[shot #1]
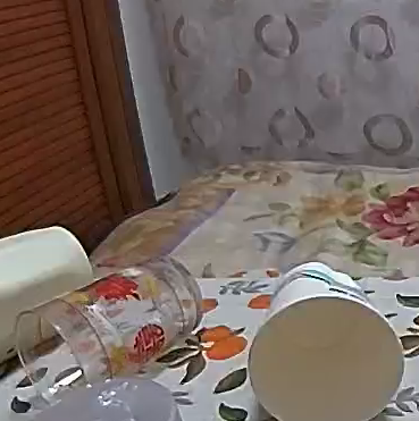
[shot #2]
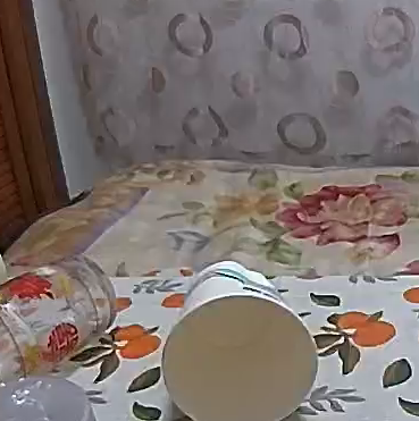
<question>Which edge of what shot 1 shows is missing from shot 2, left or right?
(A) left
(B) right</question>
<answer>(A) left</answer>
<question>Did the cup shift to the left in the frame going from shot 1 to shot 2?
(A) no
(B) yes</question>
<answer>(B) yes</answer>
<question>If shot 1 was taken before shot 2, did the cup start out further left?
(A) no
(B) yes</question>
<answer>(A) no</answer>
